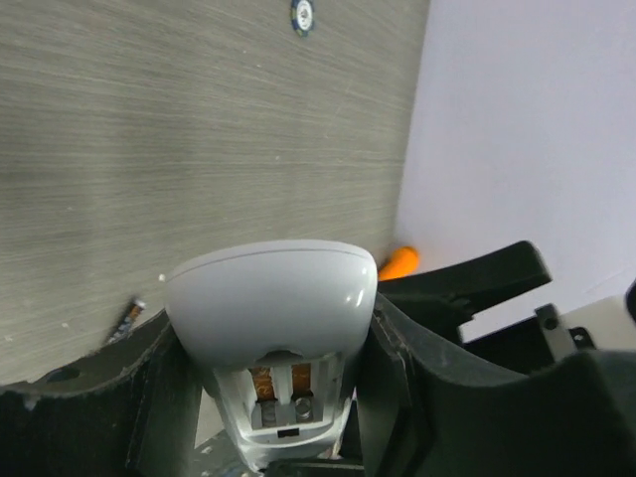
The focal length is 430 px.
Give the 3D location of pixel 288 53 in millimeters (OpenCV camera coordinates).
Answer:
(-29, -181, 419)

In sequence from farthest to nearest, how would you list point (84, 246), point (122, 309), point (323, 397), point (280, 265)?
point (122, 309)
point (84, 246)
point (323, 397)
point (280, 265)

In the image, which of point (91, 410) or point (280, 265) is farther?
point (280, 265)

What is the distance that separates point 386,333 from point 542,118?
2.253ft

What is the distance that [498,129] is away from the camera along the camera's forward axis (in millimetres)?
704

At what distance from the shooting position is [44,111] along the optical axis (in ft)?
0.78

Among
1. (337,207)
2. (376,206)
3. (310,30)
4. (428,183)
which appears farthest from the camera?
(428,183)

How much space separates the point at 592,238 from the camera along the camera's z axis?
65.8cm

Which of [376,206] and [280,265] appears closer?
[280,265]

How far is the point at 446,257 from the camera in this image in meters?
0.77

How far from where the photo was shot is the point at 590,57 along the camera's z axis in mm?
633

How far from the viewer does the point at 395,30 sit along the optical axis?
61.2cm

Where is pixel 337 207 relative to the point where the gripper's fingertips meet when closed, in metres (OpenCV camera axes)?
(0.037, -0.060, 0.427)

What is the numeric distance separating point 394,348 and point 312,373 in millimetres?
27

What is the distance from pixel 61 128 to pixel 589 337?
0.990 feet

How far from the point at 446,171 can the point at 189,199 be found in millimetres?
526

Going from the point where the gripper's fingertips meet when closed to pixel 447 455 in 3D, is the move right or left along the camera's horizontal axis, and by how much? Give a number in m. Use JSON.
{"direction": "right", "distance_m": 0.032}

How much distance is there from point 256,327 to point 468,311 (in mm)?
142

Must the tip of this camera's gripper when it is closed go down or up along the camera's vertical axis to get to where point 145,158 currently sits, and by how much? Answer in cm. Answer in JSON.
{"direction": "up", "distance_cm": 7.6}

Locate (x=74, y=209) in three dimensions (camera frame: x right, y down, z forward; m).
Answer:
(-0.155, -0.019, 0.263)

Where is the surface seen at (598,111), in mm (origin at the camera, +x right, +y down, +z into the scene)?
(402, -182, 636)

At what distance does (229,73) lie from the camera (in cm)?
35.5

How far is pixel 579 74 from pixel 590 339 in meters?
0.59

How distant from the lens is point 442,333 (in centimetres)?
21.3

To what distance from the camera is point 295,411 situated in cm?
12.3

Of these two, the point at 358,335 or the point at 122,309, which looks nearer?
the point at 358,335

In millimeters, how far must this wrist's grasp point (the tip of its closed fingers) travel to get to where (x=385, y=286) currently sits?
75
